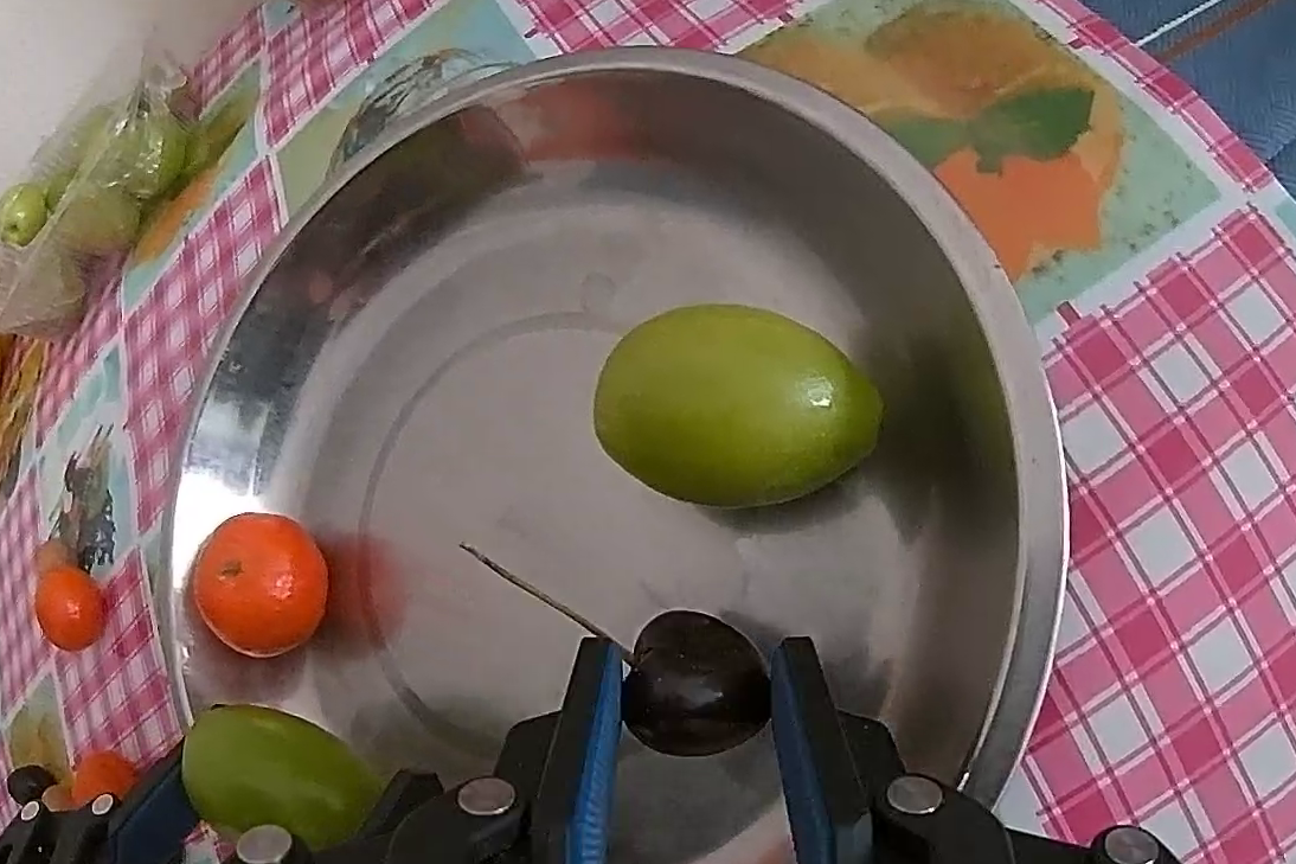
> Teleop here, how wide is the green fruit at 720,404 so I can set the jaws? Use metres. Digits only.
0.037
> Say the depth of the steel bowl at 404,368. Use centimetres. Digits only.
19.8
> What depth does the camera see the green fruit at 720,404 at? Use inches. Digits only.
5.0
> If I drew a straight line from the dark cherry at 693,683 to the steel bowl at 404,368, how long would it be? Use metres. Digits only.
0.131
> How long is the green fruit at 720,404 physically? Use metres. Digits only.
0.053
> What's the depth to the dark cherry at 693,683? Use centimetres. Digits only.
12.1
